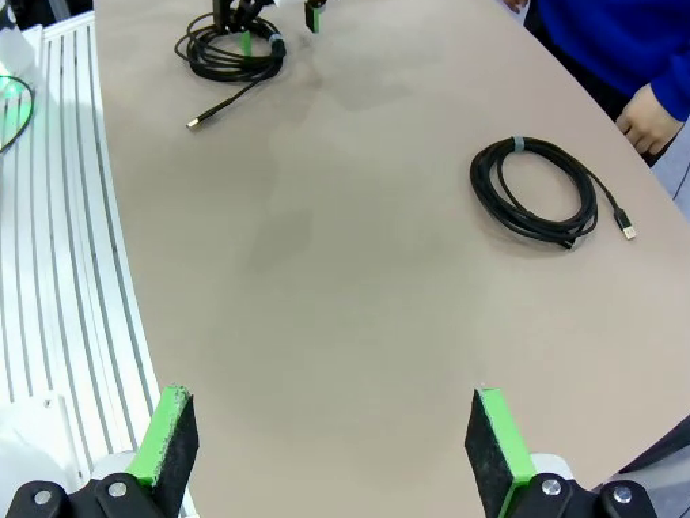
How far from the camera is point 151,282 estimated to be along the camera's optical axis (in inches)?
16.58

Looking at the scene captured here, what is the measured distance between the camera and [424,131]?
526 millimetres

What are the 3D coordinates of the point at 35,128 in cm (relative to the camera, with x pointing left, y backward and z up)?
(52.5, -70.6, 22.8)

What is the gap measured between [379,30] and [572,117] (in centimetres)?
27.7

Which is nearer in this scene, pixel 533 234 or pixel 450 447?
pixel 450 447

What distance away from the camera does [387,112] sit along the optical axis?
0.536 m

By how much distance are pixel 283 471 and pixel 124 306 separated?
32.4cm

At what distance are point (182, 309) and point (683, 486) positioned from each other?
5.115 ft

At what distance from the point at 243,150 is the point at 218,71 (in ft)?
0.417

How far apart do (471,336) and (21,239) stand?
0.610m

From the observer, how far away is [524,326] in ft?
1.376

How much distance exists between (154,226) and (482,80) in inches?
16.78

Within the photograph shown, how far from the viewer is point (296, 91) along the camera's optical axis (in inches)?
21.48

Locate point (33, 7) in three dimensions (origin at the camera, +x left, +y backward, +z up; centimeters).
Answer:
(142.3, -174.2, 118.7)

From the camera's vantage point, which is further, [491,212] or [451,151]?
[451,151]

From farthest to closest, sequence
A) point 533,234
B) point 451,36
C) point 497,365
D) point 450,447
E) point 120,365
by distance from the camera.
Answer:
point 451,36 → point 120,365 → point 533,234 → point 497,365 → point 450,447

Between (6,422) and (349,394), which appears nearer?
(349,394)

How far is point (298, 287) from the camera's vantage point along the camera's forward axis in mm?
427

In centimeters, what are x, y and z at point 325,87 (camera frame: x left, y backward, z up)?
(2.1, -55.2, 20.0)

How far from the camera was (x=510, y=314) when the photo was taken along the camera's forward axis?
0.425m

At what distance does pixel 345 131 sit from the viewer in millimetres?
518

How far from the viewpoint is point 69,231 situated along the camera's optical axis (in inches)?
23.91

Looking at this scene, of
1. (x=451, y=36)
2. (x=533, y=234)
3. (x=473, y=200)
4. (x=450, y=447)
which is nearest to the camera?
(x=450, y=447)
